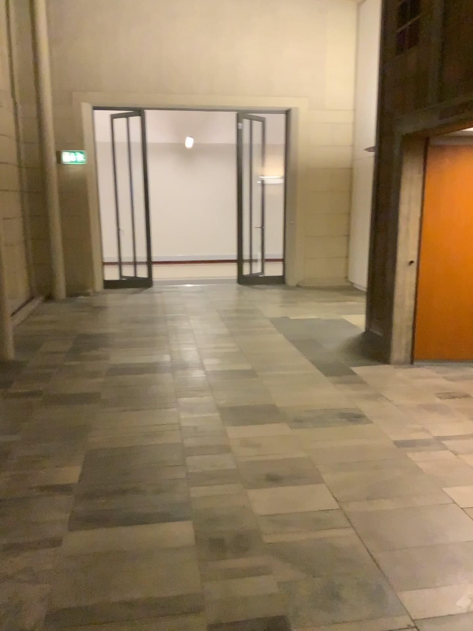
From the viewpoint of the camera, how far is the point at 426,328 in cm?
494

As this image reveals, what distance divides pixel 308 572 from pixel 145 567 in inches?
27.0

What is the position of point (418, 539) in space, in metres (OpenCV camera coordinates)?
(0.84, 1.06, 2.42)

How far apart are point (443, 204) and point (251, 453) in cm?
289

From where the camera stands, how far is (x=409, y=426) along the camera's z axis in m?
3.66

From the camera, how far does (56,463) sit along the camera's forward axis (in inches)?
123

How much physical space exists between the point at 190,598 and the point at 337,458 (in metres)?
1.41

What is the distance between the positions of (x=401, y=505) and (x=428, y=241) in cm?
280

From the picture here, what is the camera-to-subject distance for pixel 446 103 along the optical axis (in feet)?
13.3

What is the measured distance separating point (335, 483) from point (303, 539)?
56cm

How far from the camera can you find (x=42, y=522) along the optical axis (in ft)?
8.32

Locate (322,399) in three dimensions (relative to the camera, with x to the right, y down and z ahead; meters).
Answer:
(0.69, 0.72, 4.17)

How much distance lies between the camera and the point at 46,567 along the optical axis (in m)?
2.23

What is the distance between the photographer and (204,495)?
278 cm

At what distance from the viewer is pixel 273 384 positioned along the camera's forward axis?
4508 millimetres

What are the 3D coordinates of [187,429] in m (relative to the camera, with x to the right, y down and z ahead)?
(-0.33, 0.82, 3.61)

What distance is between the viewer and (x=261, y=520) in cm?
257

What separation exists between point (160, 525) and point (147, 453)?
76 centimetres
